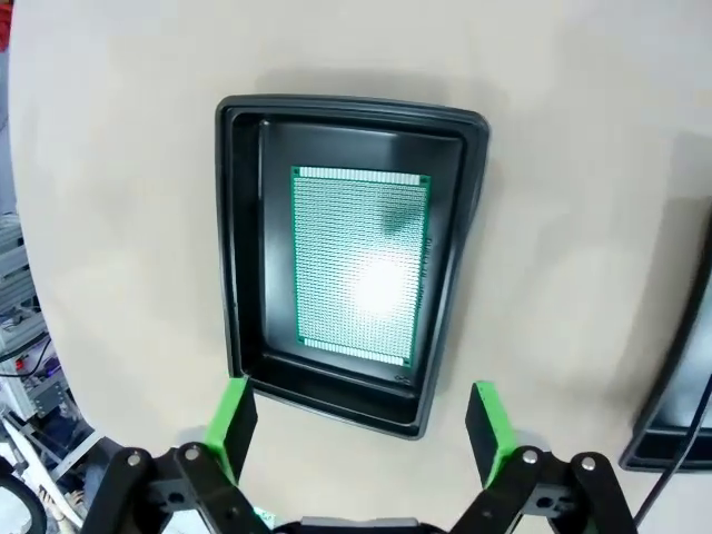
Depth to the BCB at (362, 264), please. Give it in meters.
roughly 0.233m
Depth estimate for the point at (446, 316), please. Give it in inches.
roughly 7.6in
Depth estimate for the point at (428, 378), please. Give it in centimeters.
roughly 21.2cm
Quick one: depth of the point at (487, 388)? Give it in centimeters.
roughly 12.6cm
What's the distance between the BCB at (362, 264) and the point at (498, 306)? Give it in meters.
roughly 0.084m
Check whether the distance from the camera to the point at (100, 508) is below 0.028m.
no
